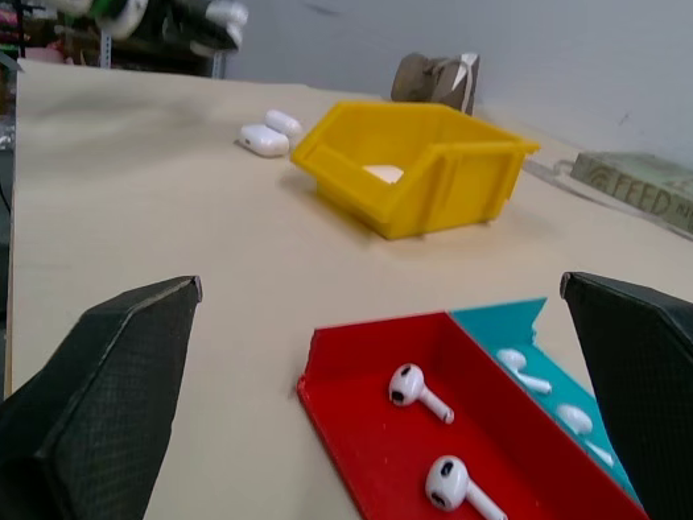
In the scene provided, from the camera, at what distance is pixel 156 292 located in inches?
3.36

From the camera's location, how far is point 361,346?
0.822 ft

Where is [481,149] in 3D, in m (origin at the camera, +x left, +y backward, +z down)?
(-0.106, -0.406, -0.087)

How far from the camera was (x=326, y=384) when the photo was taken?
25.3 cm

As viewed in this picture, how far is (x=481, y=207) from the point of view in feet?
1.549

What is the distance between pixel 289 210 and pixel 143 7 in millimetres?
241

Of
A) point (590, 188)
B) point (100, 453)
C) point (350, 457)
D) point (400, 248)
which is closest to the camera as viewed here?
point (100, 453)

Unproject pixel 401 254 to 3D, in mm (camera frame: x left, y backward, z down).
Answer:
(-44, -408, -5)

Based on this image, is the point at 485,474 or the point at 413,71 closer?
the point at 485,474

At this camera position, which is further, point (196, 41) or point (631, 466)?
point (196, 41)

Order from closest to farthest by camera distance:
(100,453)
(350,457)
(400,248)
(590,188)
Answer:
(100,453) → (350,457) → (400,248) → (590,188)

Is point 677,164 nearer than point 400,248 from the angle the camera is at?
No

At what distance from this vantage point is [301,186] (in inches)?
19.26

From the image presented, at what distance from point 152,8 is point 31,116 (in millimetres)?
152

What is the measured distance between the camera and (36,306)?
0.265 metres

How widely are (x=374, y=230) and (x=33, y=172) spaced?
0.872 feet

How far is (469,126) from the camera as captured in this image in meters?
0.513

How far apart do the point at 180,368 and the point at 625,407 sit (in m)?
0.073

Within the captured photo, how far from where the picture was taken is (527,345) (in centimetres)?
31.0

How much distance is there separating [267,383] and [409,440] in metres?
0.072

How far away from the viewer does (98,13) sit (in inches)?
17.98

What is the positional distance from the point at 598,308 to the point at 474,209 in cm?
38.9

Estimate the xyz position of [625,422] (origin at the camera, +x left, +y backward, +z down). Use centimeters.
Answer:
(-4.3, -7.9, 2.5)
